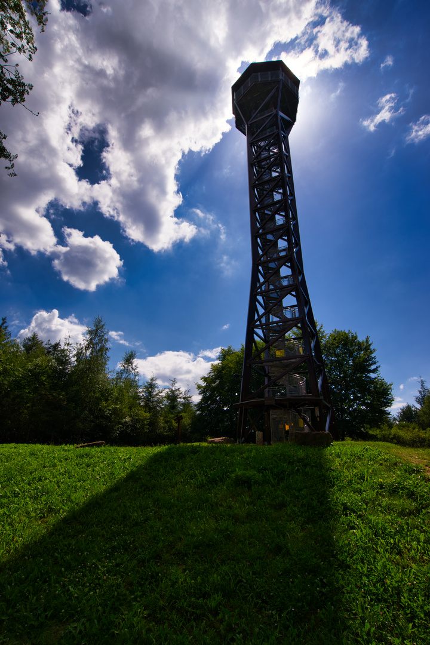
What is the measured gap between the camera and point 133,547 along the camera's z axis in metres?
4.43

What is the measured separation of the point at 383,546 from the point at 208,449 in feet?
17.5

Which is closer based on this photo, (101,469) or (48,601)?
(48,601)

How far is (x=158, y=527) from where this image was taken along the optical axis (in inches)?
189

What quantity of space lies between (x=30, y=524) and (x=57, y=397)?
764 inches

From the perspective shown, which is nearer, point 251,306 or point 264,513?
point 264,513

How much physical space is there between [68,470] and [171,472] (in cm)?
289

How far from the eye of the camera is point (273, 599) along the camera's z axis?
3.36m

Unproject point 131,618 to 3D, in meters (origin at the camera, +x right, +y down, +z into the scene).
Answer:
(-0.95, 3.37, 3.19)

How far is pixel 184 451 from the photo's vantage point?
8555 mm

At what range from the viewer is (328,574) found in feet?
11.8

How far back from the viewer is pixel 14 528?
4.95 meters

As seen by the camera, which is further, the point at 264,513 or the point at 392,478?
the point at 392,478

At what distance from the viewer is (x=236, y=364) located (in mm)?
30031

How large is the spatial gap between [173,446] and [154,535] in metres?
5.13

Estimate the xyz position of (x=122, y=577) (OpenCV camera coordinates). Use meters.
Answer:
(-1.27, 3.51, 3.87)

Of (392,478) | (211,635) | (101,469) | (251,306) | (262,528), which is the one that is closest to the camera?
(211,635)

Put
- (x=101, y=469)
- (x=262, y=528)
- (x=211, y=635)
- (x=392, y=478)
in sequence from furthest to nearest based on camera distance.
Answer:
1. (x=101, y=469)
2. (x=392, y=478)
3. (x=262, y=528)
4. (x=211, y=635)

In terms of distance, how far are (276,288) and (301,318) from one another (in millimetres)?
2556

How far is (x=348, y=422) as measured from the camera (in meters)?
23.9

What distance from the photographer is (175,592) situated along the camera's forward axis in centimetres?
354

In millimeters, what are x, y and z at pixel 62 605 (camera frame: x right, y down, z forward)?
(-1856, 3440, 3416)

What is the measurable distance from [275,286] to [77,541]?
1621 centimetres
